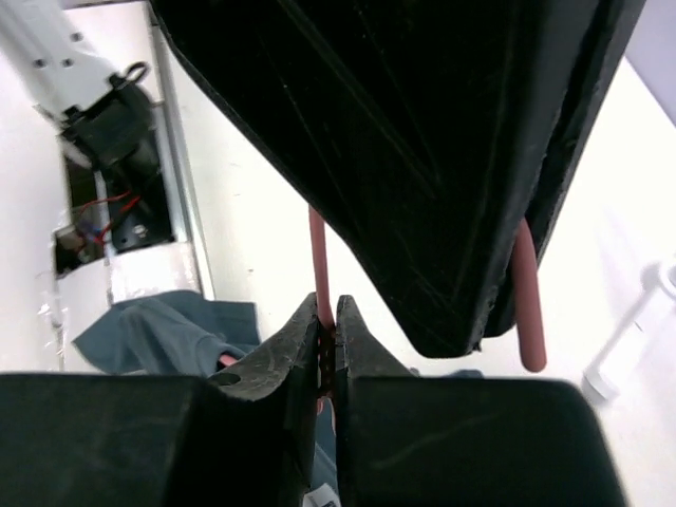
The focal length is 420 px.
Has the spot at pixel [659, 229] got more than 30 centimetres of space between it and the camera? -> yes
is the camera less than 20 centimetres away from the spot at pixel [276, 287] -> no
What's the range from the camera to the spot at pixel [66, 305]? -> 44.7 centimetres
